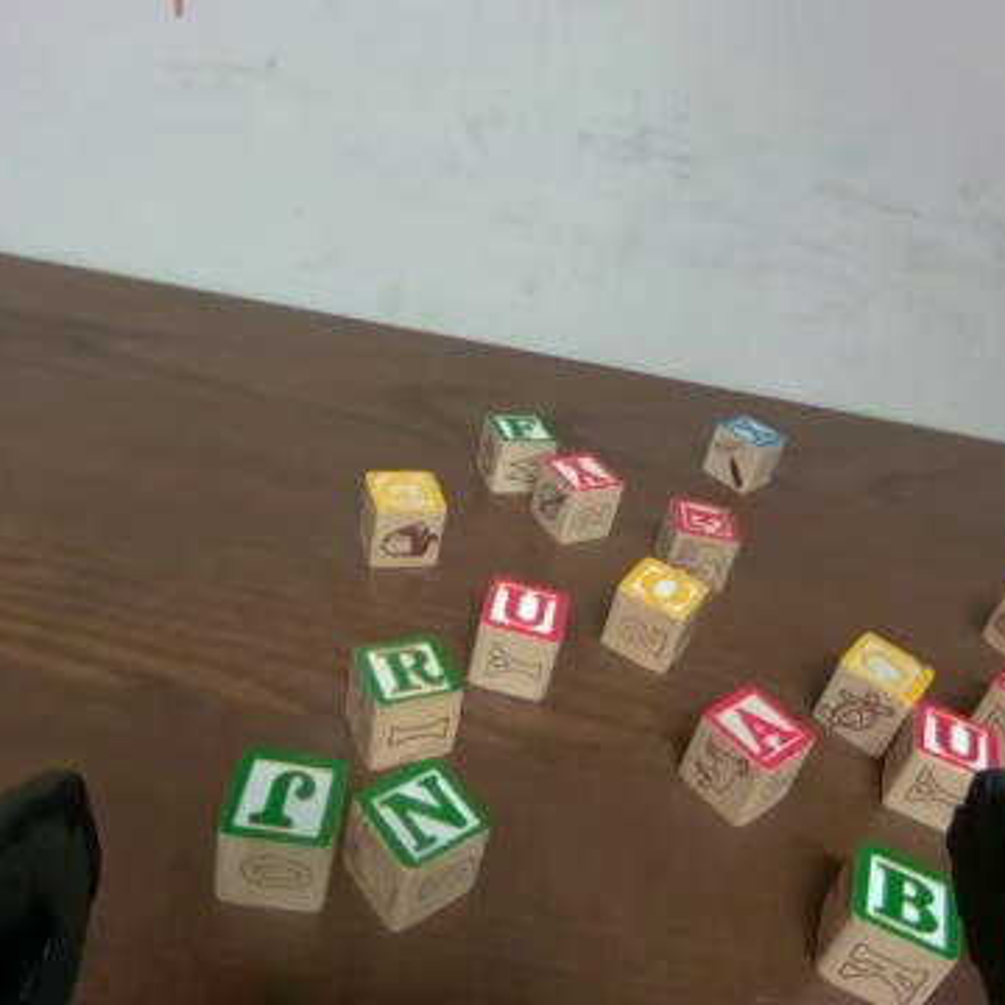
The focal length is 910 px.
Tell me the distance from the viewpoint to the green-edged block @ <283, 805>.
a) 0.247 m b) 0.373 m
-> a) 0.247 m
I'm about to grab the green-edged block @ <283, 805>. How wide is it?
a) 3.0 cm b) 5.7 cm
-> a) 3.0 cm
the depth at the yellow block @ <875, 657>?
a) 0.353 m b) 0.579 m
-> a) 0.353 m
